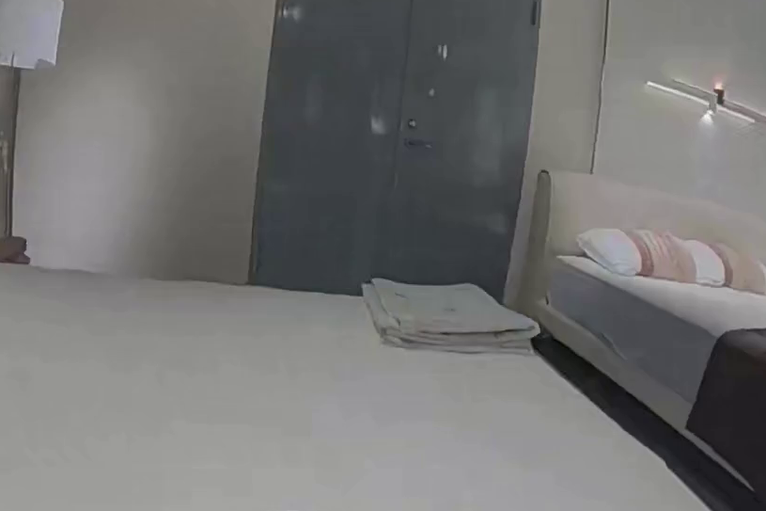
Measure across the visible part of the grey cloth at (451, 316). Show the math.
Actual size ≈ 31.8 cm
Opposite edges: (369, 312), (532, 321)
Size in the image = √((532 - 369)² + (321 - 312)²) = 163 px
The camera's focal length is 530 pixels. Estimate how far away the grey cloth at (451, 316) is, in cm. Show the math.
Depth = focal length · actual size / size in the image = 530 · 31.8 / 163 = 103.4 cm
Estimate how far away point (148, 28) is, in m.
2.488
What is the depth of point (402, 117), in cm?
267.5
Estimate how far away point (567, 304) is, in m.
2.449
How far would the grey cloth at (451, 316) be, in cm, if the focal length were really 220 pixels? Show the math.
Depth = focal length · actual size / size in the image = 220 · 31.8 / 163 = 42.9 cm
